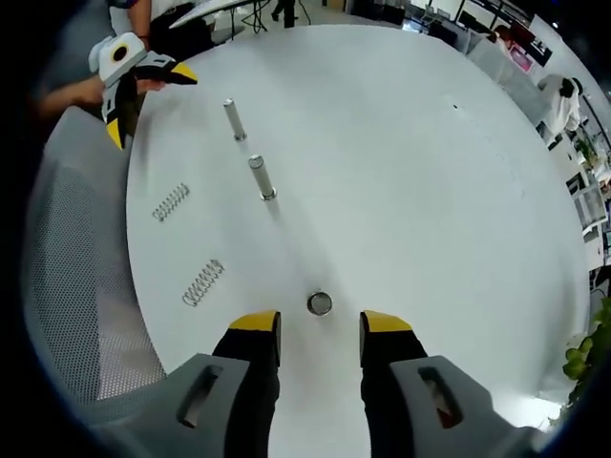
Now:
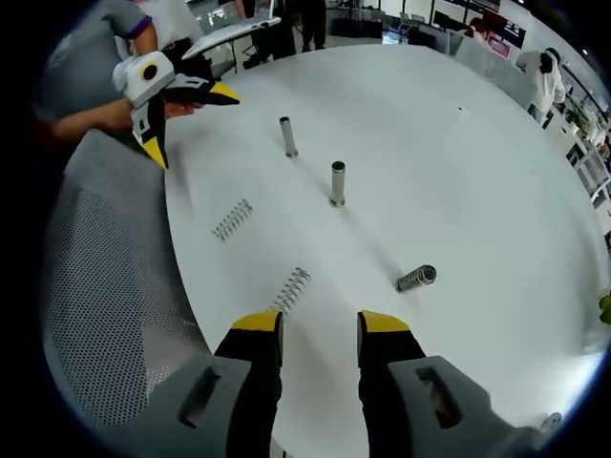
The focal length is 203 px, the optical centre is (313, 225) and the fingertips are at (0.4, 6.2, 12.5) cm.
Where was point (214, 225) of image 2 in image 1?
[155, 206]
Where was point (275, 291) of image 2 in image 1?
[191, 279]
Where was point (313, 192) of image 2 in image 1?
[249, 181]
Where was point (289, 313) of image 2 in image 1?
[202, 304]
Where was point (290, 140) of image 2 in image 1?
[236, 123]
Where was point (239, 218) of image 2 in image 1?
[176, 201]
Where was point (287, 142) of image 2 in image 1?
[234, 125]
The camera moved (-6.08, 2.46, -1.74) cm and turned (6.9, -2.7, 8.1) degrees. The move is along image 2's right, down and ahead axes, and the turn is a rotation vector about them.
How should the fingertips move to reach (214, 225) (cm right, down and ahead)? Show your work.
Same point in image 1: (155, 206)
Lens distortion: too large to triangulate
Depth ≈ 21.3 cm
Right of the camera ≈ -11.4 cm
Down from the camera ≈ 0.0 cm
Offset = (right, down, depth) − fingertips = (-11.4, 0.0, 21.3) − (0.4, 6.2, 12.5) = (-11.8, -6.2, 8.8) cm
Between the fingers? no
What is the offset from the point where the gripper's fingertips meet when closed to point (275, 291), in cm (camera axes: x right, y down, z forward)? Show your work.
Same point in image 1: (191, 279)
Lens distortion: too large to triangulate
Depth ≈ 17.6 cm
Right of the camera ≈ -3.5 cm
Down from the camera ≈ 6.0 cm
Offset = (right, down, depth) − fingertips = (-3.5, 6.0, 17.6) − (0.4, 6.2, 12.5) = (-3.9, -0.2, 5.1) cm
Between the fingers? no
